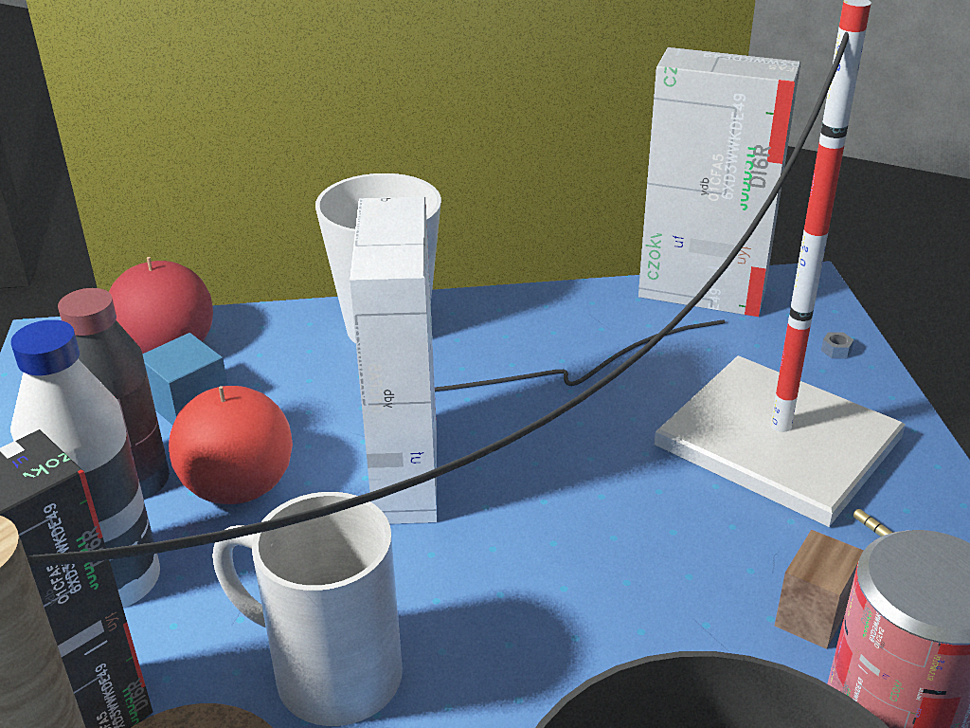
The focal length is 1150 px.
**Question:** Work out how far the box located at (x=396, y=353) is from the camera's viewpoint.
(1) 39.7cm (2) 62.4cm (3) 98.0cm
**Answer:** (2) 62.4cm

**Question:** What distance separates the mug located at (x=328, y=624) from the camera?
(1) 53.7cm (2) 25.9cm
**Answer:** (1) 53.7cm

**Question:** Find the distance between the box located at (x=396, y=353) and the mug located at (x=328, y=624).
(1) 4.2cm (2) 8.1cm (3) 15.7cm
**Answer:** (3) 15.7cm

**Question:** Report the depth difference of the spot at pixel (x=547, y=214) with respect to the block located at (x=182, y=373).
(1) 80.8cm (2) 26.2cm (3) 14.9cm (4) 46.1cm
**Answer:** (4) 46.1cm

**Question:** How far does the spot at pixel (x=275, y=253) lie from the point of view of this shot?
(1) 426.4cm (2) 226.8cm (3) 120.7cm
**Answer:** (3) 120.7cm

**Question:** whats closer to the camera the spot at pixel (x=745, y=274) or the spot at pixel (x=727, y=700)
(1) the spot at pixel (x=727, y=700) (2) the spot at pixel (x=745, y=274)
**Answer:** (1) the spot at pixel (x=727, y=700)

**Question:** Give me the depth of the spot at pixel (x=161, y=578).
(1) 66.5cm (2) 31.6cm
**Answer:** (1) 66.5cm

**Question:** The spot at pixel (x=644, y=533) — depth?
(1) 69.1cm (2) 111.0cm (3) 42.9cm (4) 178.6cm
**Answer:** (1) 69.1cm

